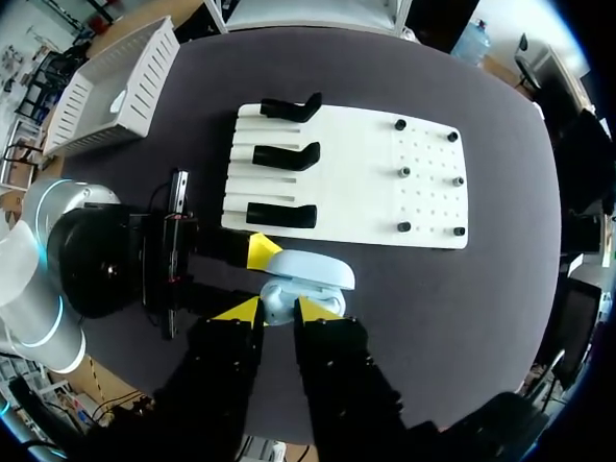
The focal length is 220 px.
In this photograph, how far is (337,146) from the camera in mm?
232

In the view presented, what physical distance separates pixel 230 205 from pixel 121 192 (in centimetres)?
20.3

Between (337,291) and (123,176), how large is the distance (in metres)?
0.35

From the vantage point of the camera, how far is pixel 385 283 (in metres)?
0.23

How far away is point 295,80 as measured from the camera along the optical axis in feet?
0.80

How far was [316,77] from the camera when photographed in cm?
24.4

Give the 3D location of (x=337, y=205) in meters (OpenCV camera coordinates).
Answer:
(0.031, -0.026, 0.230)

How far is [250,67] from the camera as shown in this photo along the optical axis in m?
0.25

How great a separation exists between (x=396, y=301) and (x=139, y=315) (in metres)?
0.35

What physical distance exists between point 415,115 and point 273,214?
0.742 ft

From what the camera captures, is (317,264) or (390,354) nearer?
(317,264)

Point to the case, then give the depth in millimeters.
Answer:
(309, 272), 109 millimeters

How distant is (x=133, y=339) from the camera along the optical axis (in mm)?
235

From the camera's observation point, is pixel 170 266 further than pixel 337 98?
No

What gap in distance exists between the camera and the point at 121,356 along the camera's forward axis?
0.770 feet

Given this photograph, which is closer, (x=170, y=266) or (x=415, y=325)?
(x=170, y=266)

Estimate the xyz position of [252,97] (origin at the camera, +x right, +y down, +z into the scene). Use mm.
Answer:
(-69, -176, 245)

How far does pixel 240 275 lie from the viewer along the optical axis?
238 mm
